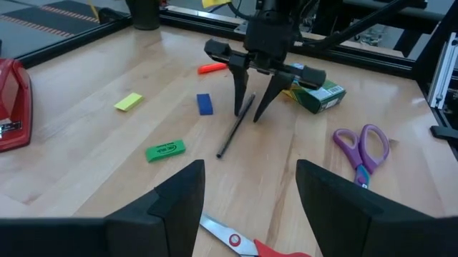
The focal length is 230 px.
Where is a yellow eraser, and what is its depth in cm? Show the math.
Pixel: (134, 98)
Edge pixels: (119, 109), (139, 95)
Apparent size = √((139 - 119)² + (109 - 95)²) = 24 px
Actual size ≈ 4.0 cm
Depth = focal length × actual size / apparent size = 230 × 4.0 / 24 = 38.3 cm
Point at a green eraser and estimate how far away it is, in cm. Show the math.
Pixel: (159, 152)
Edge pixels: (146, 155), (184, 145)
Apparent size = √((184 - 146)² + (155 - 145)²) = 39 px
Actual size ≈ 4.8 cm
Depth = focal length × actual size / apparent size = 230 × 4.8 / 39 = 28.3 cm
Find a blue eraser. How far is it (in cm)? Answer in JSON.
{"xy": [204, 102], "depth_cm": 37.8}
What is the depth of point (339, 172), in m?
0.30
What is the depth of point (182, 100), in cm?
38.9
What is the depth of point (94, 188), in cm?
25.2
